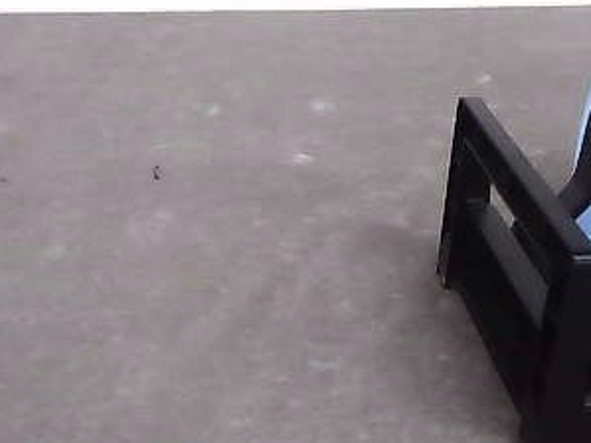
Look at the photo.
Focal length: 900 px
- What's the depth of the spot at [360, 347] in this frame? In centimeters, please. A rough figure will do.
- 34 cm.
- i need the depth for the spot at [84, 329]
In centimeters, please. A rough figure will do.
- 35 cm.
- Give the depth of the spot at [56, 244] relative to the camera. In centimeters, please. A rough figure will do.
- The depth is 40 cm.
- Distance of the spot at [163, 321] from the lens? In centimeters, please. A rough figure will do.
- Estimated at 35 cm.
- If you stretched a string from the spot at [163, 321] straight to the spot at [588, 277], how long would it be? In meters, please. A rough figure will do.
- Roughly 0.17 m in a straight line.
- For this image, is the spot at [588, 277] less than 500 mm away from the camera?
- Yes.
